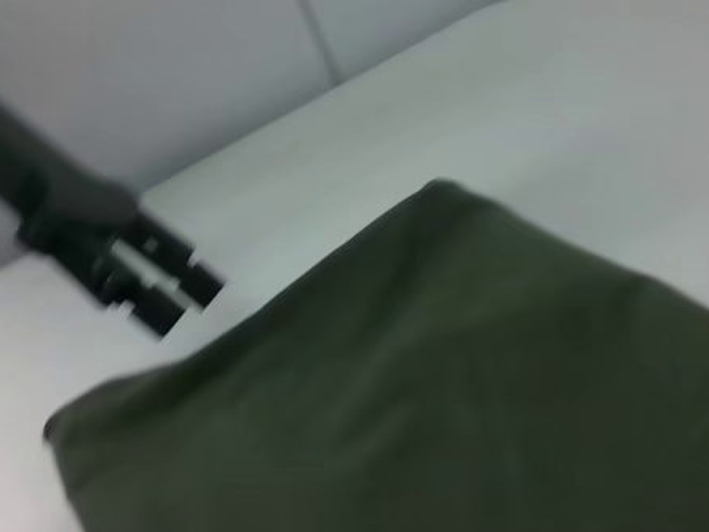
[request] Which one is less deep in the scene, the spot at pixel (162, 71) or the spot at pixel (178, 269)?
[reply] The spot at pixel (178, 269).
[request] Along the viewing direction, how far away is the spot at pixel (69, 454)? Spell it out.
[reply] Forty-four centimetres.
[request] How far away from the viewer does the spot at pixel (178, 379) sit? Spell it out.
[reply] Forty-five centimetres.
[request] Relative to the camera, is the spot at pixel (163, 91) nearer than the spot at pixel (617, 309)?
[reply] No.
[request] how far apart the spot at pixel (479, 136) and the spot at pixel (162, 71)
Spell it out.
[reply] Twenty-nine centimetres.
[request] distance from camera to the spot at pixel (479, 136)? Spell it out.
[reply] Sixty centimetres.
